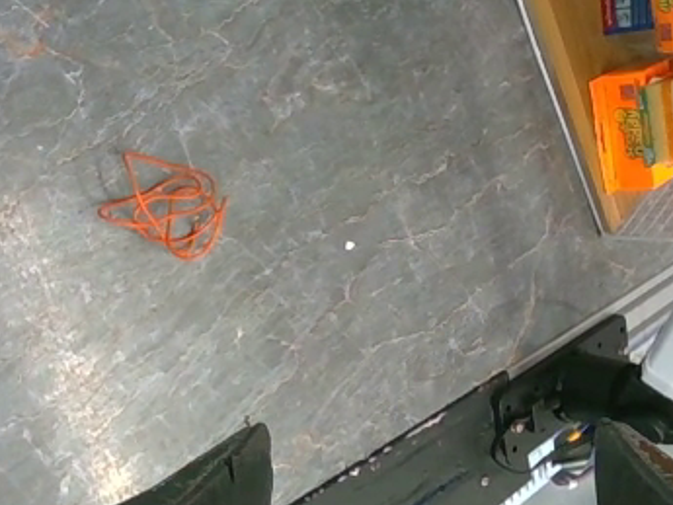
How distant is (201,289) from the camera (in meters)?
0.456

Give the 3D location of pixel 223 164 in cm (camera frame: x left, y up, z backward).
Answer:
(6.3, 4.9, -46.0)

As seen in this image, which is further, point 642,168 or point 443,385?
point 642,168

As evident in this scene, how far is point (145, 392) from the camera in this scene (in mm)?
438

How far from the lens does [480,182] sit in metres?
0.598

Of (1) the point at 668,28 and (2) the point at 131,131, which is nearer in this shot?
(2) the point at 131,131

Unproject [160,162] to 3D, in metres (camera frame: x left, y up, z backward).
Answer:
(0.093, 0.047, -0.437)

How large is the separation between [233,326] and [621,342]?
16.92 inches

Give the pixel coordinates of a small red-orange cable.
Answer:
[166,205]

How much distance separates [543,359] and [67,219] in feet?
1.382

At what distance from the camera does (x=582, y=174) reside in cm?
67.8

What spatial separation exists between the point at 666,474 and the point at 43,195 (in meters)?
0.358

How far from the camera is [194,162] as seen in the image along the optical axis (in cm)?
44.9

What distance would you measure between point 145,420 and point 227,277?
0.094 metres

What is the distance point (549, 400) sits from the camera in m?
0.648

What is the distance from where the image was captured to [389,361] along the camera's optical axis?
1.804 feet

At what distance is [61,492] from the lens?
1.351 feet
